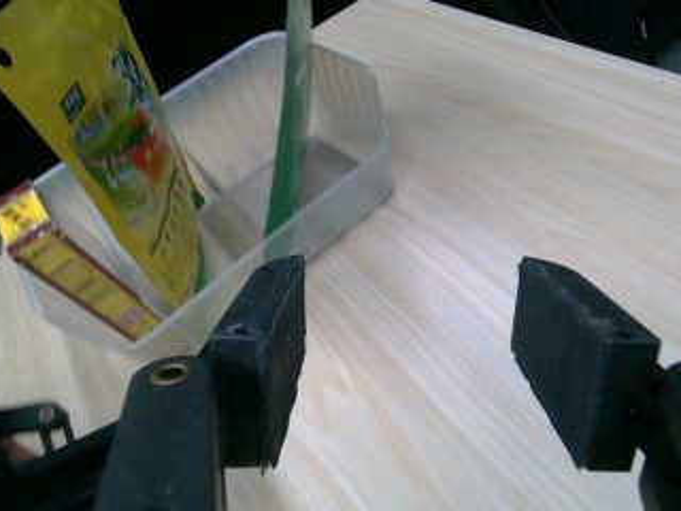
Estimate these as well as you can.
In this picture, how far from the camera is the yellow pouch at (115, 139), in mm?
231 millimeters
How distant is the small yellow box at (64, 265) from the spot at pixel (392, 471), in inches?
7.6 inches
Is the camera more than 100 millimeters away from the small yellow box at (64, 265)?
Yes
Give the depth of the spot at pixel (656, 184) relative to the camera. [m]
0.287 meters
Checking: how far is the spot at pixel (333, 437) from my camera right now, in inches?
10.0 inches
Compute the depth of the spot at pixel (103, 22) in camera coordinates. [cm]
22.6 centimeters
